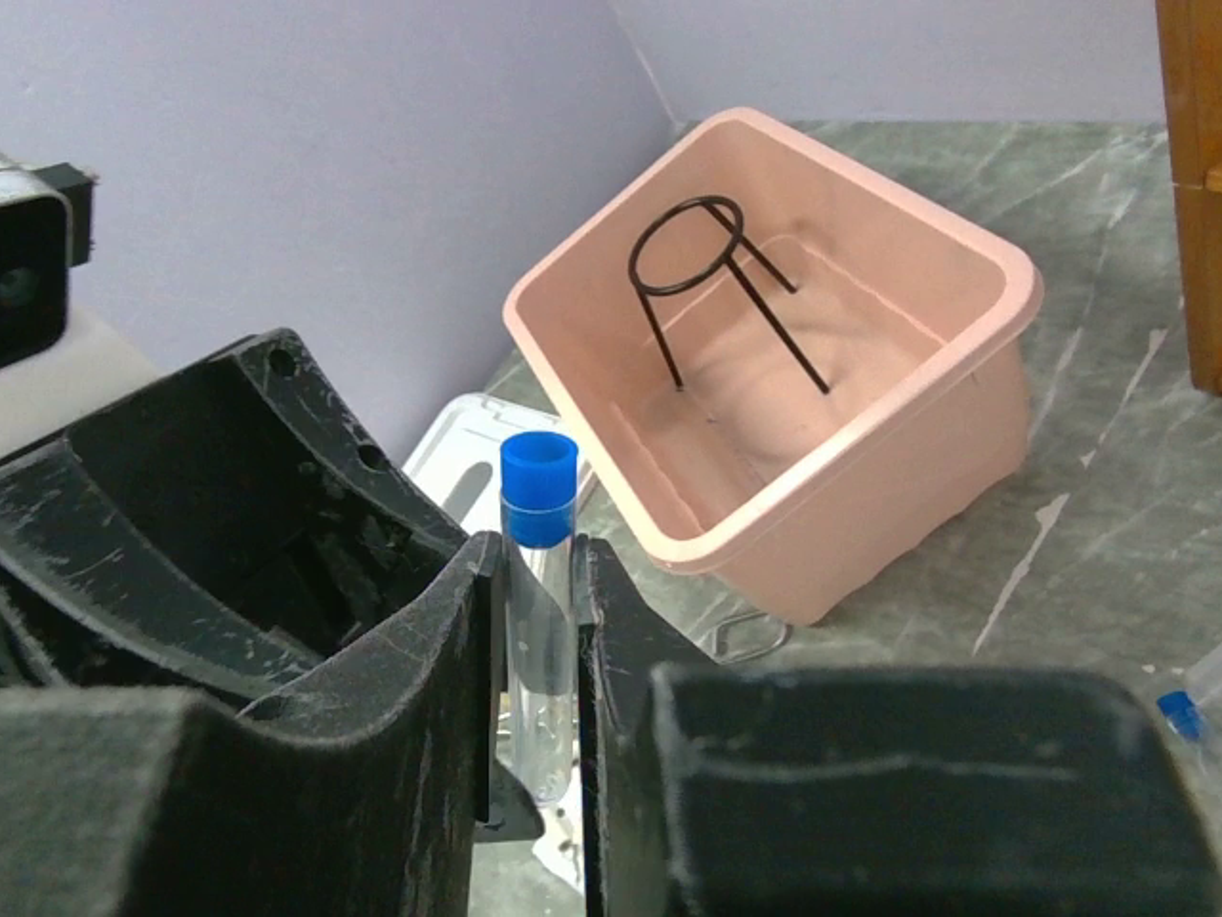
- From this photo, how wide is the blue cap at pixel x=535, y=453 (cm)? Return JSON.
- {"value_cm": 1.2}
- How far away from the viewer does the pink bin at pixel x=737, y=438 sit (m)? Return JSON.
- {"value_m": 0.582}
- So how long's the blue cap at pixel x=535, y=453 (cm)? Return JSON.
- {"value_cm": 1.9}
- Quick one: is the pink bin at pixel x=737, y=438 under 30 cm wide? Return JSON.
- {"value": true}
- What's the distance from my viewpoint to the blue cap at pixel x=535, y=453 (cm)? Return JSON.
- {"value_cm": 13.5}
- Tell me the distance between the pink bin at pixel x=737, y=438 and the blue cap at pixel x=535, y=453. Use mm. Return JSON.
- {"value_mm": 462}
